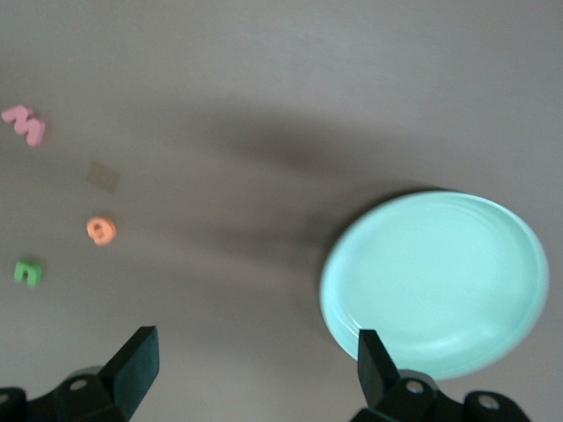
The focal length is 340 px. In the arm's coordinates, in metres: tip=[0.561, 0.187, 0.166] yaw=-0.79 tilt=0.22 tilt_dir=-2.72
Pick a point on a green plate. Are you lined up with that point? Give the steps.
Green plate: pixel (435, 281)
Where the gripper would land: (283, 220)
Gap right in the image ~ 0.147 m
Gap up in the image ~ -0.059 m
Image right, in the arm's axes = (cos(yaw), sin(yaw)) = (cos(-0.79), sin(-0.79)) = (0.704, -0.710)
Image up, in the arm's axes = (-sin(yaw), cos(yaw)) = (0.710, 0.704)
Move = gap right * image right + gap up * image up = 0.147 * (0.704, -0.710) + (-0.059) * (0.710, 0.704) = (0.062, -0.146) m
Target = tip + move = (0.561, 0.187) + (0.062, -0.146) = (0.623, 0.041) m
Distance to move = sqrt(0.062**2 + (-0.146)**2) = 0.159 m
Lined up (within 0.02 m)? 0.159 >= 0.02, so no
